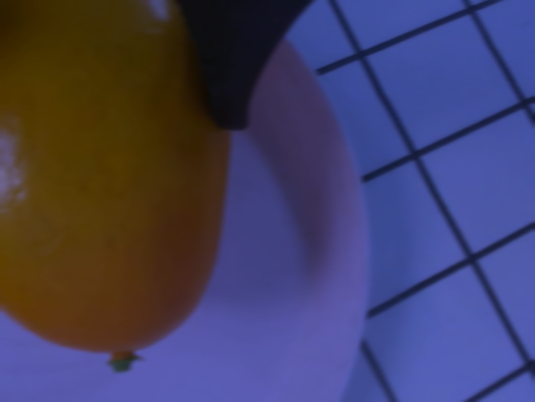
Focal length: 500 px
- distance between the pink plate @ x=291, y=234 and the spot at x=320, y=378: 4.8 cm
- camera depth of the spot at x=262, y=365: 16.9 cm
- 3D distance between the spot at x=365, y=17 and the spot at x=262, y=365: 13.6 cm
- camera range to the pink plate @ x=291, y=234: 17.7 cm
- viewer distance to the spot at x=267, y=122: 17.7 cm
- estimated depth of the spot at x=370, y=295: 18.4 cm
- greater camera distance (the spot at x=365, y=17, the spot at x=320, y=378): the spot at x=365, y=17
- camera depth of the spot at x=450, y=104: 20.1 cm
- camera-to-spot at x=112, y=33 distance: 8.7 cm
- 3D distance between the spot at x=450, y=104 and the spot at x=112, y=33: 15.0 cm
